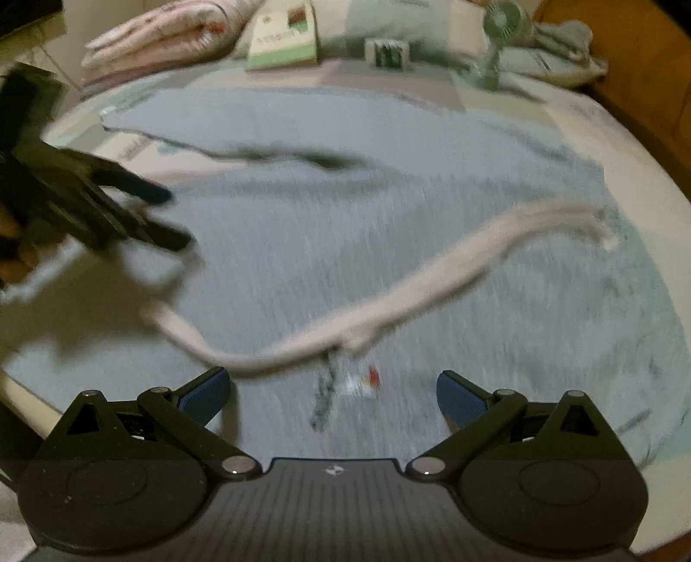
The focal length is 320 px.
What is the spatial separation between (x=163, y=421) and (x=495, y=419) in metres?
0.086

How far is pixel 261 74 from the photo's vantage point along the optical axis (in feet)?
1.813

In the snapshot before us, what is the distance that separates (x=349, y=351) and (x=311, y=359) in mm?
20

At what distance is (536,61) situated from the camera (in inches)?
22.64

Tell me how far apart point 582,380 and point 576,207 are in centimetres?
14.1

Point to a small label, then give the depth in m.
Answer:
(360, 381), 0.150 m

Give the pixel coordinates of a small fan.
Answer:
(496, 39)

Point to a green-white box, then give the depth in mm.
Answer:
(283, 39), 565 mm

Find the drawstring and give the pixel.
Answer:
(388, 298)

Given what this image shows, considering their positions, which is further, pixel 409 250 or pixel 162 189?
pixel 162 189

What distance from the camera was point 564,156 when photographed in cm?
27.3

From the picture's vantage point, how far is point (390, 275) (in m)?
0.187

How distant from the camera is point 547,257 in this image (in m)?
0.177

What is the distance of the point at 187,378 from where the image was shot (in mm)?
155

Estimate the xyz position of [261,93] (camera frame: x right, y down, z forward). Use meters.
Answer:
(-0.123, -0.339, 0.448)

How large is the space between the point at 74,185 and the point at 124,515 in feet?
0.592

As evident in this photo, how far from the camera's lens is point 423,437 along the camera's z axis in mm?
132

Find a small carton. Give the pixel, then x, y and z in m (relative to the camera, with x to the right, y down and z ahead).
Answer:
(386, 52), at (0.102, -0.485, 0.494)

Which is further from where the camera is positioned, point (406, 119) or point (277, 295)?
point (406, 119)

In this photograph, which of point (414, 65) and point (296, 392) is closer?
point (296, 392)

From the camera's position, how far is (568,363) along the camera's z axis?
0.467ft

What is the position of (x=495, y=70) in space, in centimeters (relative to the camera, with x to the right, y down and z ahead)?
(31.2, -44.0, 45.0)
